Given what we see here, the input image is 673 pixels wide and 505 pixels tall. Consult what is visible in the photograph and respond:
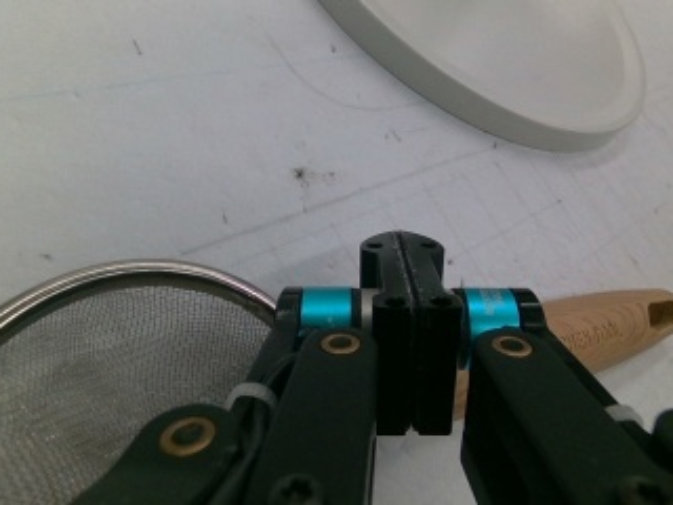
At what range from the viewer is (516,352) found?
67 mm

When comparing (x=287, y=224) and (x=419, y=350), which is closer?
(x=419, y=350)

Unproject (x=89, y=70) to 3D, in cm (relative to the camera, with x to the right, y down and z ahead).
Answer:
(-6.4, -4.8, 12.1)

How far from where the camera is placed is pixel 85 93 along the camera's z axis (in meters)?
0.117

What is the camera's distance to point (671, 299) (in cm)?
15.9

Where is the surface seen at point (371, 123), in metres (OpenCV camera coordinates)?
(0.012, -0.044, 0.154)

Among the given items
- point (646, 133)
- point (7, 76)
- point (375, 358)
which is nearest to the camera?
point (375, 358)

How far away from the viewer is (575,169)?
192 millimetres

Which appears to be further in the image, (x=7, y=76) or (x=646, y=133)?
(x=646, y=133)

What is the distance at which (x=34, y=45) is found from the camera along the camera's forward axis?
11.8 centimetres

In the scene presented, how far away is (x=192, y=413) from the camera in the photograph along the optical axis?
57 mm

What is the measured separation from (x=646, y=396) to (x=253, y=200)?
0.145m

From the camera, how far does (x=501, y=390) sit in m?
0.059

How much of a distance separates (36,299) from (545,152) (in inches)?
7.22

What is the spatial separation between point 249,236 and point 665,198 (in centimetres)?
20.5

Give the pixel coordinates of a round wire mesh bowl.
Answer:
[66, 379]

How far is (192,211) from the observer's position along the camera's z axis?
11.5 cm

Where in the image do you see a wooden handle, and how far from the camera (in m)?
(613, 320), 0.133 m
